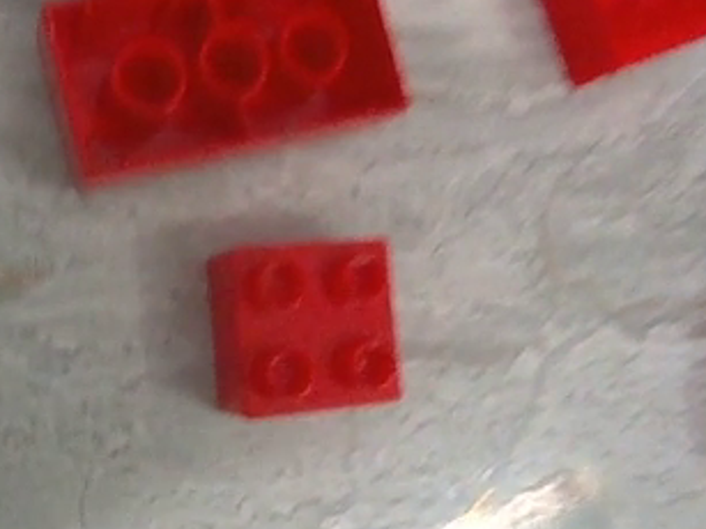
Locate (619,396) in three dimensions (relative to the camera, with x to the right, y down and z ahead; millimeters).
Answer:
(61, 31, 215)

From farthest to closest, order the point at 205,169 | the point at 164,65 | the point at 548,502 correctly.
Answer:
the point at 548,502 > the point at 205,169 > the point at 164,65

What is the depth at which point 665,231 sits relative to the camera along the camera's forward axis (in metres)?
0.224

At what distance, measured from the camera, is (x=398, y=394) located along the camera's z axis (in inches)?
6.84

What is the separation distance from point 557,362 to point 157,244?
0.311 feet

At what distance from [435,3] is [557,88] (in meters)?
0.036

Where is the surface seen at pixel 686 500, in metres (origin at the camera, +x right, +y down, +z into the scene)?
(0.078, 0.056, 0.220)

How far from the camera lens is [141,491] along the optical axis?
17.2cm

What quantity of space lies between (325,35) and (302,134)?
0.79 inches

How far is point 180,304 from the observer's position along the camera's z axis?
17.8 centimetres

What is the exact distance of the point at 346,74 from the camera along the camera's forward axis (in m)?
0.173

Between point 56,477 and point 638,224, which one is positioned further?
point 638,224

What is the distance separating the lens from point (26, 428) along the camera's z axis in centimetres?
16.5

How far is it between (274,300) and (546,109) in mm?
88

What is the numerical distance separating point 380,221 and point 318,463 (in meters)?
0.053

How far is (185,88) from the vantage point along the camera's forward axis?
0.161 metres

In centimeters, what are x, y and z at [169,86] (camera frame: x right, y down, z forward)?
(-3.3, -3.2, 16.0)

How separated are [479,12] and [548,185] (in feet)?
0.140

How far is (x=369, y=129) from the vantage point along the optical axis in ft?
0.646

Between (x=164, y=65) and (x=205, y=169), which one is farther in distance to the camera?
(x=205, y=169)

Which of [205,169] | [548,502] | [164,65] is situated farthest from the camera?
[548,502]

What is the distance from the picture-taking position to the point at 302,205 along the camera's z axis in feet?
0.621

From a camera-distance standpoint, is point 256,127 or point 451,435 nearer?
point 256,127
